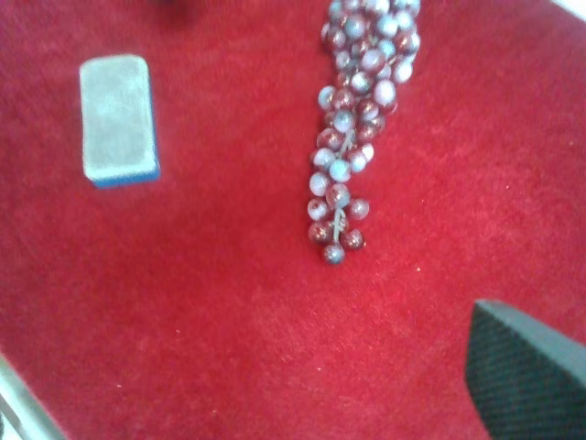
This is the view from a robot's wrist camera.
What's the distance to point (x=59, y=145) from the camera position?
47.5 centimeters.

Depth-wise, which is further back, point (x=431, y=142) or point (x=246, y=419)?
Point (x=431, y=142).

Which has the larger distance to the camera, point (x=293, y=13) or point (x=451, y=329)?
Point (x=293, y=13).

